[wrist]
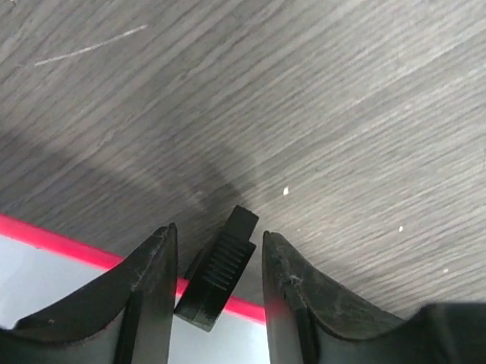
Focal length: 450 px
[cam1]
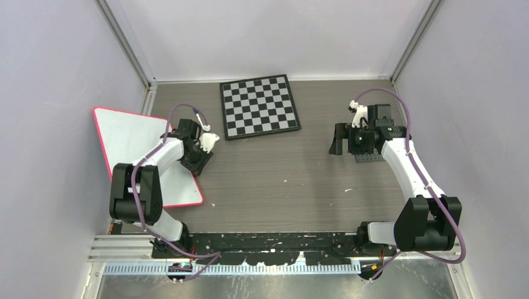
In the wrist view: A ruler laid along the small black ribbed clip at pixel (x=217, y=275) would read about 4.2 cm.
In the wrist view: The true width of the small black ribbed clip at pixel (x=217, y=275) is 1.5 cm.
